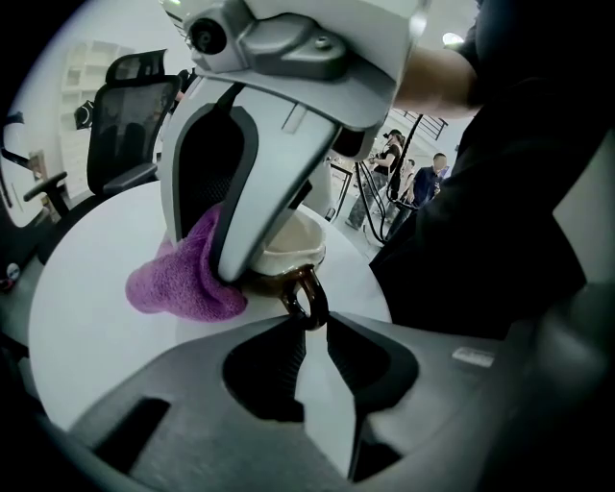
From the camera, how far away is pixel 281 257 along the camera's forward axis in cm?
8.5

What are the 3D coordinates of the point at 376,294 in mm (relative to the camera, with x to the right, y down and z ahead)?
(109, 89, 231)

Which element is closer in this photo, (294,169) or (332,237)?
(294,169)

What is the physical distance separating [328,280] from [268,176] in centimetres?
19.0

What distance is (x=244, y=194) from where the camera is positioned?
6.5 cm

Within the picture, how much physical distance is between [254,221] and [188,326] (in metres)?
0.12

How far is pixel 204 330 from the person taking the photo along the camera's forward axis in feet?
0.33

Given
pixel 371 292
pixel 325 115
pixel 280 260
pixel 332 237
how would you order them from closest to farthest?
pixel 325 115, pixel 280 260, pixel 371 292, pixel 332 237

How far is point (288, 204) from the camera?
0.07 metres

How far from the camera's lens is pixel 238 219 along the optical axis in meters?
0.07

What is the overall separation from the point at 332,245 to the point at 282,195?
23.8cm

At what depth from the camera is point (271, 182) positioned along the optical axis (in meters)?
0.06

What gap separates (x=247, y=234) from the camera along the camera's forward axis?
7.0 cm

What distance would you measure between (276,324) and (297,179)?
6.7 centimetres

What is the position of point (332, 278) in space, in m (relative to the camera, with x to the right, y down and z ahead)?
(0.032, 0.057, 0.229)

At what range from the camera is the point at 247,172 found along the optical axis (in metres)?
0.06

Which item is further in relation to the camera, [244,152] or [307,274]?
[307,274]
